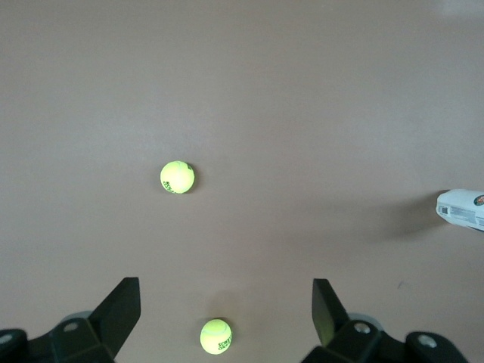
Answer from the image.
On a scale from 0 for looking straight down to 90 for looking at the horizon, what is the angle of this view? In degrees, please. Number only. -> 4
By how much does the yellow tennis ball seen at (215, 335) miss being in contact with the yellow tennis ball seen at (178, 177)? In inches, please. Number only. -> 11.2
